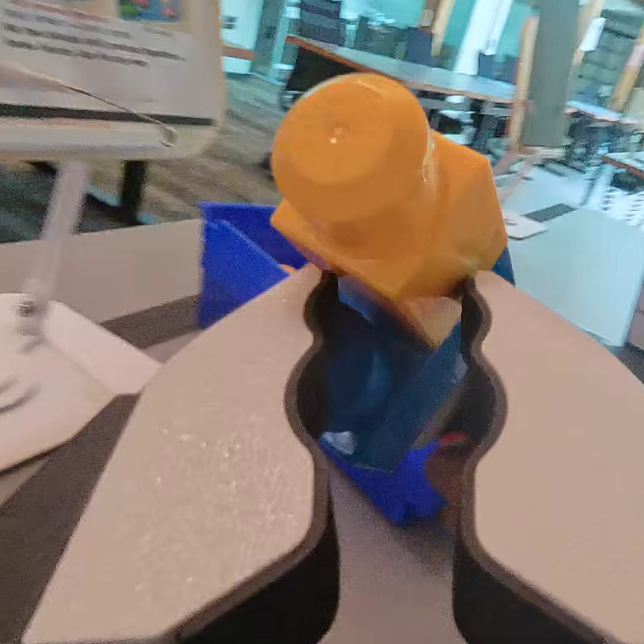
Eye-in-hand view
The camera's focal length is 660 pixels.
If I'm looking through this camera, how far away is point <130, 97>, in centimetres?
41.2 centimetres
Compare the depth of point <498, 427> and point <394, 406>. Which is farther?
point <394, 406>
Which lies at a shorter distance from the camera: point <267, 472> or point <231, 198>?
point <267, 472>
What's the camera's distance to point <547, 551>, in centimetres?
6.9 centimetres
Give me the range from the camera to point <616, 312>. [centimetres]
95.8 centimetres
